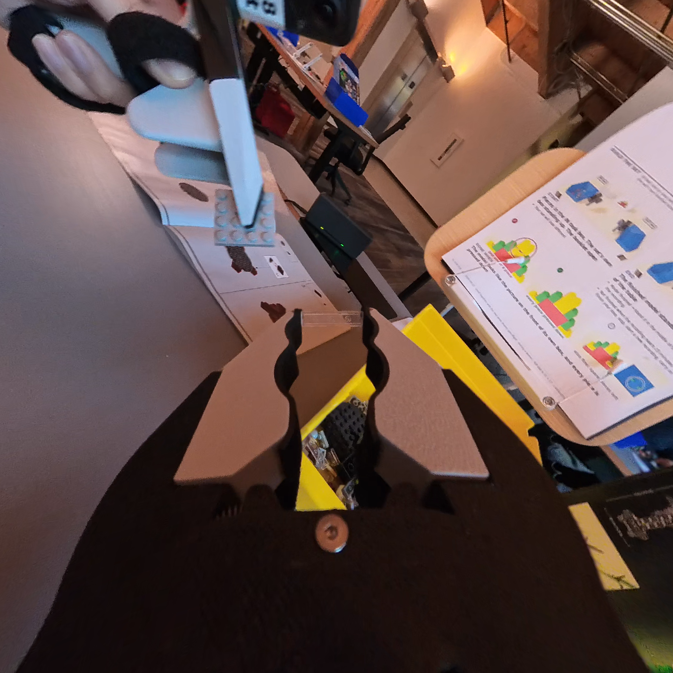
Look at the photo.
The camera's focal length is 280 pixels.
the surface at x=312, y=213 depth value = 21.2 in
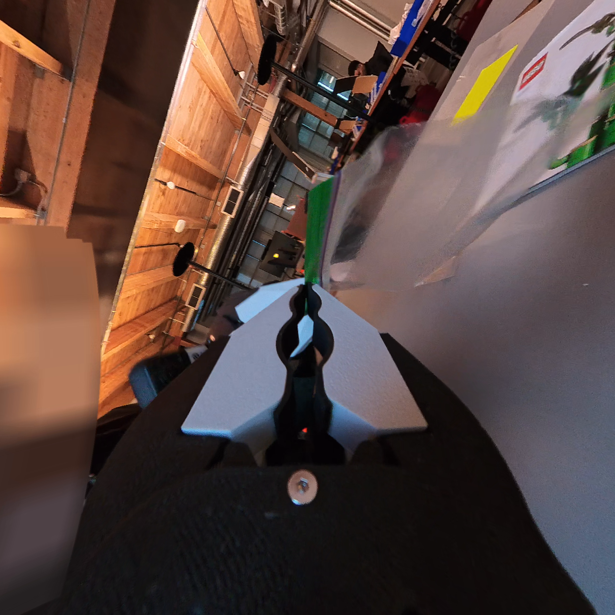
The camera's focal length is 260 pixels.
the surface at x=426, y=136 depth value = 4.0 in
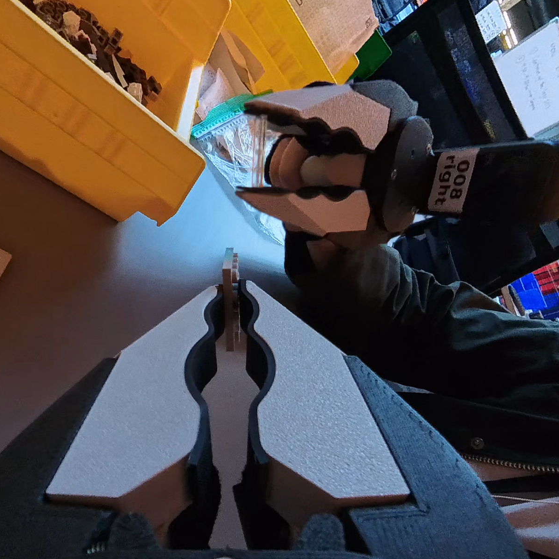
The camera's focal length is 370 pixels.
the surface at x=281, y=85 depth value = 21.4 in
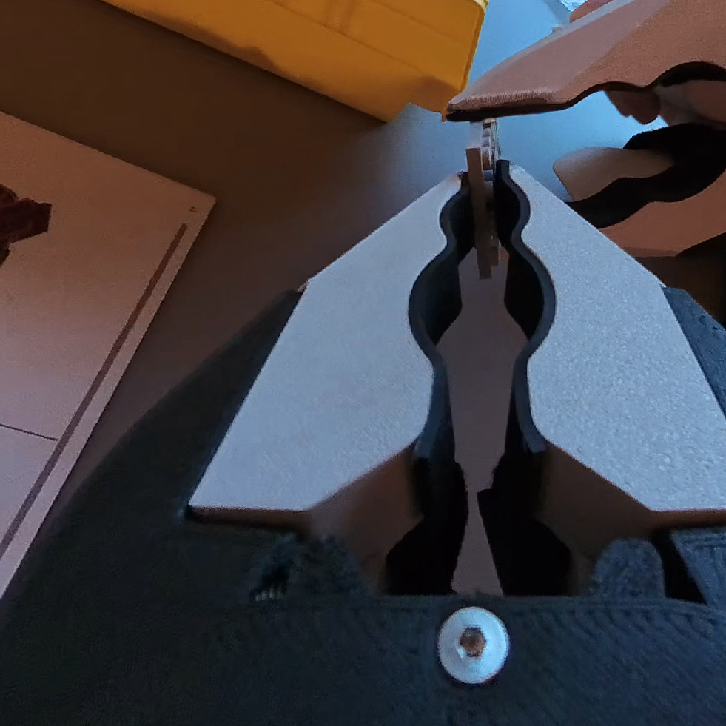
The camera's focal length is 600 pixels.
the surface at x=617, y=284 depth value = 3.5 in
